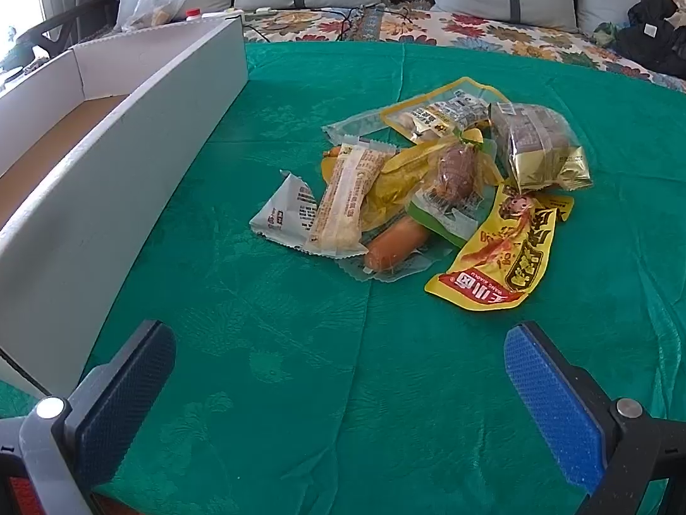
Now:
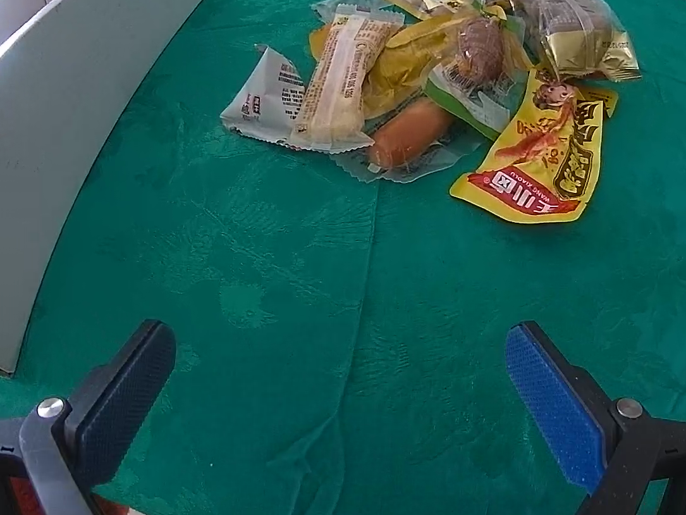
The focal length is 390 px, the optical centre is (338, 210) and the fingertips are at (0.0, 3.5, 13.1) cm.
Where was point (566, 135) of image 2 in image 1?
[520, 240]
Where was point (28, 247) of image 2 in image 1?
[89, 309]
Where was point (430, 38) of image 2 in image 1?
[416, 163]
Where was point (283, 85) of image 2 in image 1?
[300, 203]
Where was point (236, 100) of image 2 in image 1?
[263, 211]
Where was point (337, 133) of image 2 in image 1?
[340, 243]
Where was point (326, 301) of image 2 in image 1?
[328, 366]
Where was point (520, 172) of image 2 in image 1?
[479, 272]
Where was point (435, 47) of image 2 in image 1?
[421, 170]
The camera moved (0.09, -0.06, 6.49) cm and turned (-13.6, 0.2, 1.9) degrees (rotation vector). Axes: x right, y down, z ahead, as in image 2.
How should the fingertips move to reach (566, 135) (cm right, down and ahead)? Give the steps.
In image 1: (520, 240)
Lens distortion: too large to triangulate
Depth by eye ≈ 18.9 cm
Right of the camera ≈ 12.9 cm
Down from the camera ≈ -4.2 cm
Offset = (right, down, depth) - fingertips = (12.9, -4.2, 18.9) - (0.0, 3.5, 13.1) = (12.9, -7.7, 5.8) cm
If I closed now, would that point be between the fingertips? no
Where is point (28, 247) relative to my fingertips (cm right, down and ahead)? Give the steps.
In image 1: (89, 309)
Lens distortion: too large to triangulate
Depth by eye ≈ 15.5 cm
Right of the camera ≈ -16.1 cm
Down from the camera ≈ 1.9 cm
Offset = (right, down, depth) - fingertips = (-16.1, 1.9, 15.5) - (0.0, 3.5, 13.1) = (-16.1, -1.6, 2.4) cm
If I closed now, would that point be between the fingertips? no
